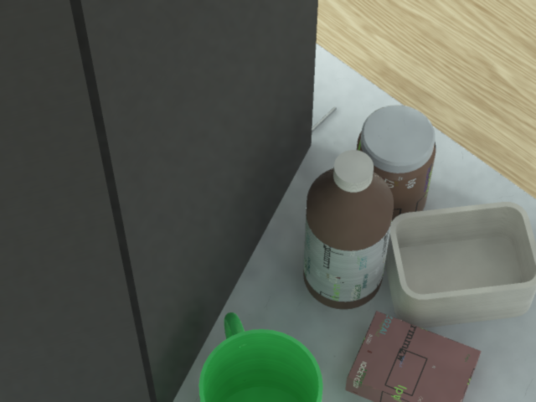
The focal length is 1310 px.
In this photo, does the jar at column 400, row 153 lie less than 60 cm from the point the shot was taken from?
A. No
B. Yes
A.
What is the distance between the camera and the point at column 301, row 315?
A. 58.5 cm
B. 112.3 cm
B.
How far is the mug at column 260, row 368 from where the picture was taken?
A. 105.2 cm
B. 200.3 cm
C. 55.3 cm
A.
From the camera, how far is the box at column 409, row 364?
A. 107.0 cm
B. 182.8 cm
C. 312.5 cm
A.
Looking at this photo, what's the depth of the point at column 430, row 394?
A. 16.2 cm
B. 30.3 cm
C. 56.6 cm
D. 105.6 cm
D.
In terms of depth, which comes first from the camera: the bottle at column 347, row 232 or the point at column 447, row 175?
A. the point at column 447, row 175
B. the bottle at column 347, row 232
B.
Length of the straight line joining the jar at column 400, row 153 and the bottle at column 347, row 232?
A. 10.3 cm
B. 17.6 cm
A.
